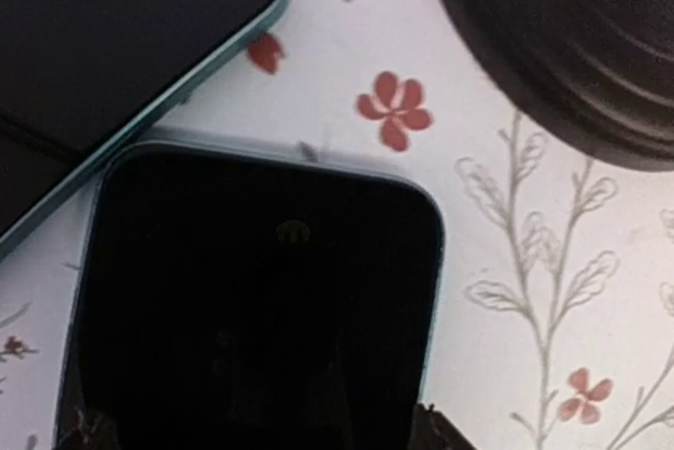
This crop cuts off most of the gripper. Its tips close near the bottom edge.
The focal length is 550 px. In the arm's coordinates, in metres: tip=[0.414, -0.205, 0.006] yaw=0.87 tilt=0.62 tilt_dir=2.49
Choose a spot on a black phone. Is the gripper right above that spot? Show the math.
Black phone: pixel (255, 306)
Going straight down, the gripper lands at: (264, 437)
Offset right in the picture ≈ -0.002 m
Offset up in the picture ≈ 0.026 m
Picture right, in the arm's axes = (cos(yaw), sin(yaw)) = (cos(0.87), sin(0.87)) = (0.645, 0.764)
Picture up, in the arm's axes = (-sin(yaw), cos(yaw)) = (-0.764, 0.645)
Move = offset right · picture right + offset up · picture up = -0.002 · (0.645, 0.764) + 0.026 · (-0.764, 0.645) = (-0.021, 0.015) m
New position = tip + move = (0.414, -0.205) + (-0.021, 0.015) = (0.393, -0.190) m
Distance to move = √((-0.021)² + 0.015²) = 0.026 m
Lined up (within 0.02 m)? 0.026 ≥ 0.02, so no
